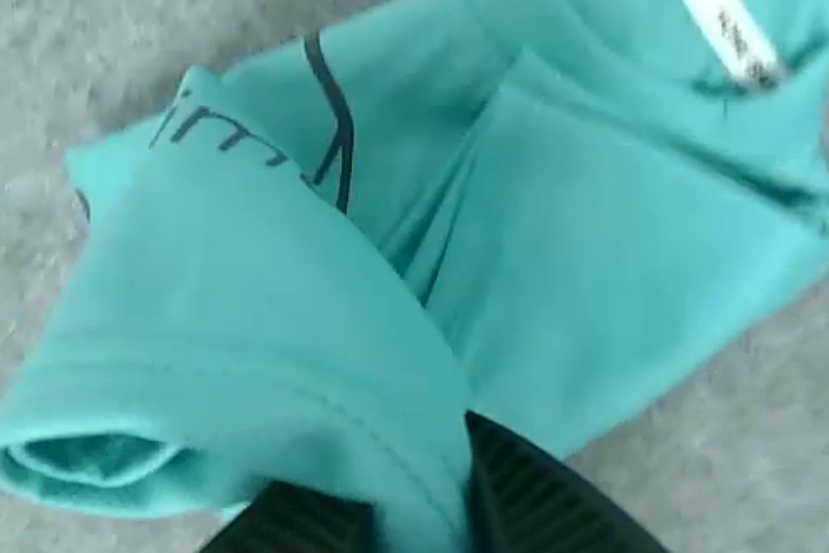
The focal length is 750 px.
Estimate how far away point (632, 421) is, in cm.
22.0
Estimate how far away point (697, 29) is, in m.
0.186
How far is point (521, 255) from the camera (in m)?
0.195
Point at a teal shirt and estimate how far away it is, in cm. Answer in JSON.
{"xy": [615, 227], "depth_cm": 19.1}
